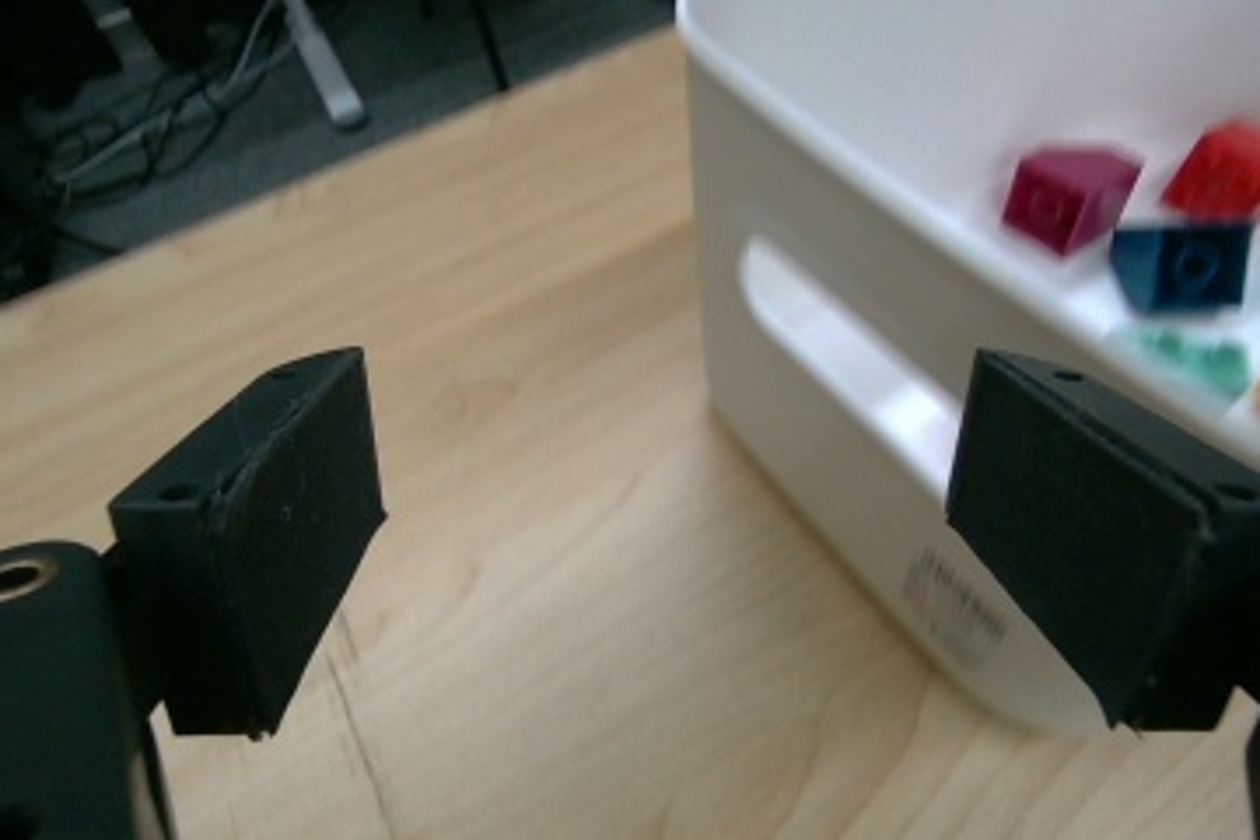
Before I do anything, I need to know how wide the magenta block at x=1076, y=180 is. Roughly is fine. Approximately 41 millimeters
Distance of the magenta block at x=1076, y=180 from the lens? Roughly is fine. Approximately 277 millimeters
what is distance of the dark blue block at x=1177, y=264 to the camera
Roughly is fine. Approximately 263 millimeters
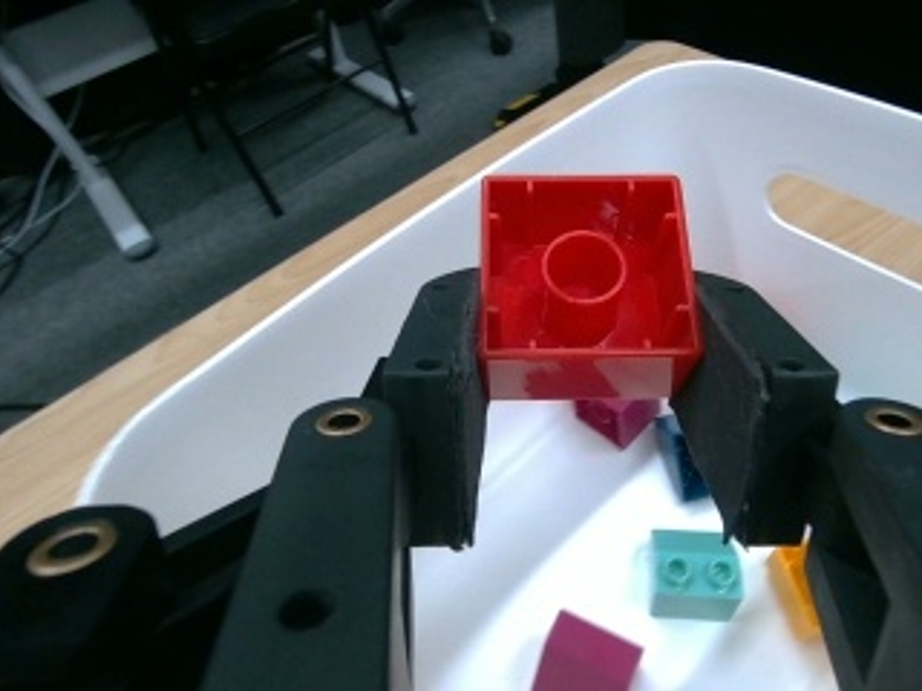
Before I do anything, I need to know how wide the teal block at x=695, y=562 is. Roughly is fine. Approximately 31 millimeters
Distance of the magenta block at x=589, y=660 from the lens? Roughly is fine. Approximately 208 millimeters
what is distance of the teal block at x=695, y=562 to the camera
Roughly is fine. Approximately 232 millimeters
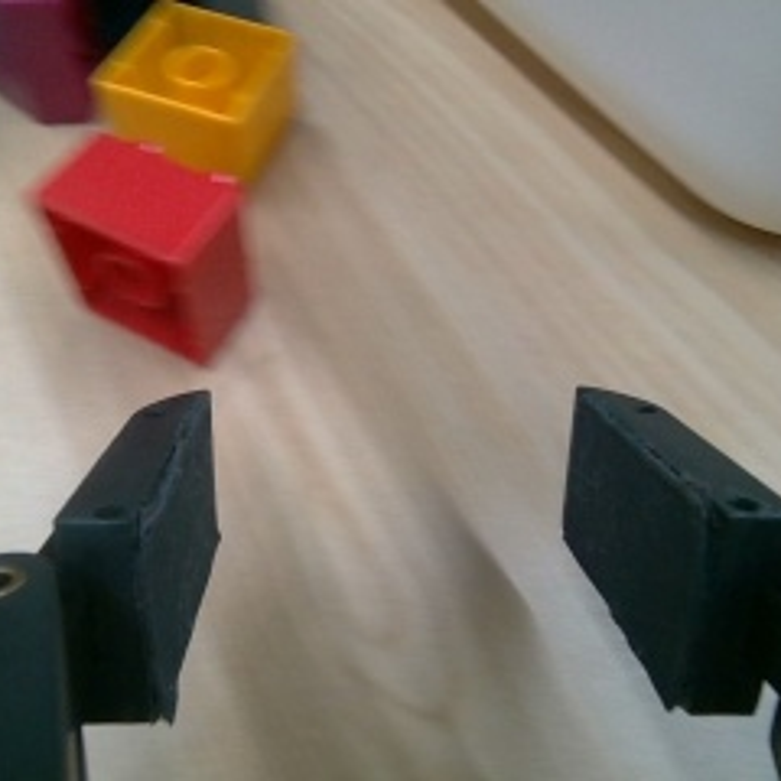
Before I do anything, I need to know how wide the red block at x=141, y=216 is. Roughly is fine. Approximately 41 millimeters
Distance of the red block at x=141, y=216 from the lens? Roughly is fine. Approximately 121 millimeters
